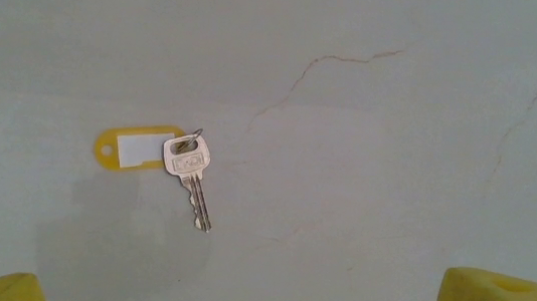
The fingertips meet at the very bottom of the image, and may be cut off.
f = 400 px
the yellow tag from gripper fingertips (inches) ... 5.1
